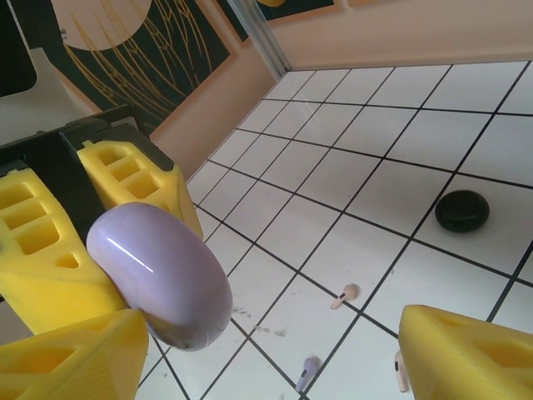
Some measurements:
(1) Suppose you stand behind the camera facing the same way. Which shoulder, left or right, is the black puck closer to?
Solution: Right.
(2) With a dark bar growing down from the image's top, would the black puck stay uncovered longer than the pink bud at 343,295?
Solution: No.
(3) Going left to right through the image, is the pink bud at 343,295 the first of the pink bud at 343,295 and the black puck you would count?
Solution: Yes.
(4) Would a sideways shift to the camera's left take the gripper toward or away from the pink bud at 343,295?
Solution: Away from.
